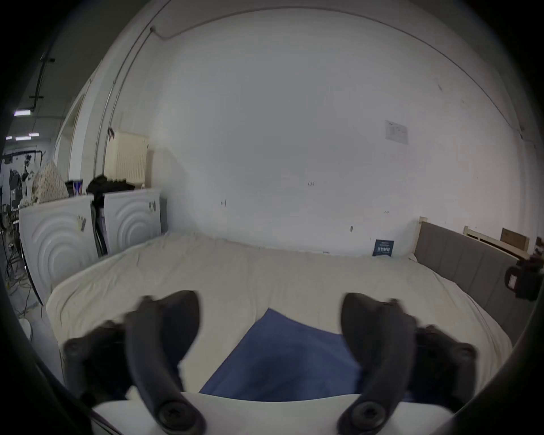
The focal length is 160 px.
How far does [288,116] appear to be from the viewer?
3.315ft

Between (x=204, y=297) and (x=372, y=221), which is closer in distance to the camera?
(x=204, y=297)

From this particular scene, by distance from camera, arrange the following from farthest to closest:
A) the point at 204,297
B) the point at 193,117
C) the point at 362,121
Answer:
the point at 193,117 → the point at 362,121 → the point at 204,297

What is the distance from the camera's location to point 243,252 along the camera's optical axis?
3.095ft

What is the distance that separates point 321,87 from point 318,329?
1.45m

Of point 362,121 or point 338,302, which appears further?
point 362,121

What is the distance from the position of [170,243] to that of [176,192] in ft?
1.87

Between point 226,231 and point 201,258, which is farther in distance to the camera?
point 226,231

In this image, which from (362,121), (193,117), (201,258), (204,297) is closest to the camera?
(204,297)

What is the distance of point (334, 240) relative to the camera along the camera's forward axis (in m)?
1.11

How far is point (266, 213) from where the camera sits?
3.813 ft

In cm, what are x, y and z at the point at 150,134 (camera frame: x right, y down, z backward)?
(-129.0, -88.5, -122.9)

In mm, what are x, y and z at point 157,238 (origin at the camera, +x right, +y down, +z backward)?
(-800, 141, -939)

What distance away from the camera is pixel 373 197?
3.343 feet

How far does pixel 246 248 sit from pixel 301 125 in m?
0.93

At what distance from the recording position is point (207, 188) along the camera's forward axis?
121.4cm

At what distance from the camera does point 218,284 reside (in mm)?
596

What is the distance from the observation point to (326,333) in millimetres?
386

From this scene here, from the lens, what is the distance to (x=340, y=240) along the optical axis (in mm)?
1105

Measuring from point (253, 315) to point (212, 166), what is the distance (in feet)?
3.60

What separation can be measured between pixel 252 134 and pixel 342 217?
0.89 meters

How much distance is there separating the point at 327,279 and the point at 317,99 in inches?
46.99

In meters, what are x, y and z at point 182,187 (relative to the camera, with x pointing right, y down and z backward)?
(-0.783, -0.274, -1.255)
